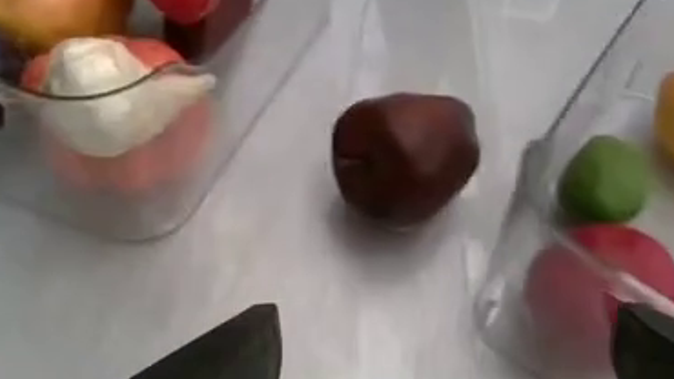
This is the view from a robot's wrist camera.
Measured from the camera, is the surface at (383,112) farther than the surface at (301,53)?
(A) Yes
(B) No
B

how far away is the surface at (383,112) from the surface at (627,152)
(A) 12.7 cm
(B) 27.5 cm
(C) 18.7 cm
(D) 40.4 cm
A

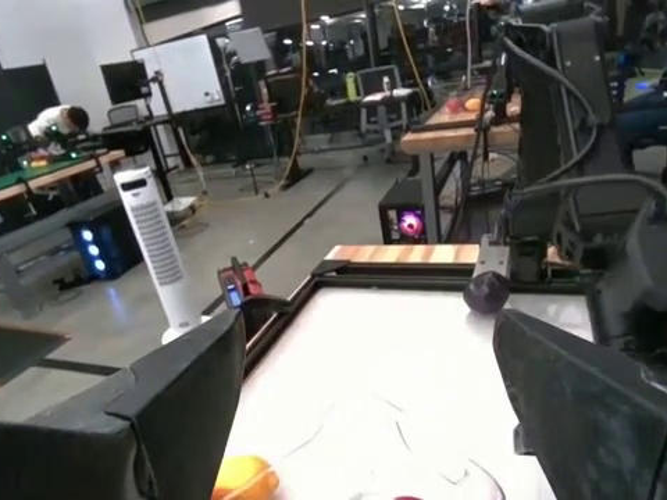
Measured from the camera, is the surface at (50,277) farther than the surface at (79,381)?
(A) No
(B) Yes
B

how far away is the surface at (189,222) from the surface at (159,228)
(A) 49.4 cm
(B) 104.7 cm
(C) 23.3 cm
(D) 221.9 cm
D

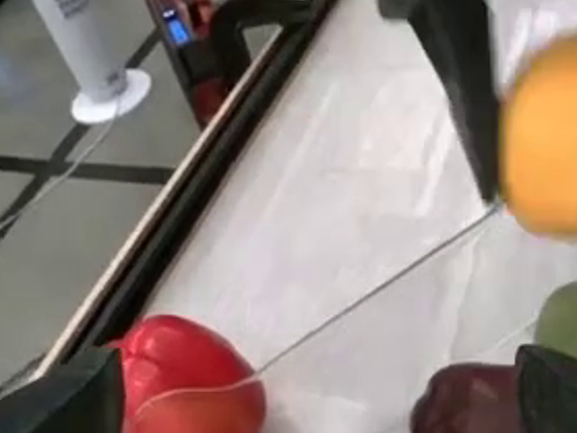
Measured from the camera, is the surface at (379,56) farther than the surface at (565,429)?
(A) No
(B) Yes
B

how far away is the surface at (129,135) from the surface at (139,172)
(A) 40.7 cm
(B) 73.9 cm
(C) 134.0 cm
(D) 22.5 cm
D

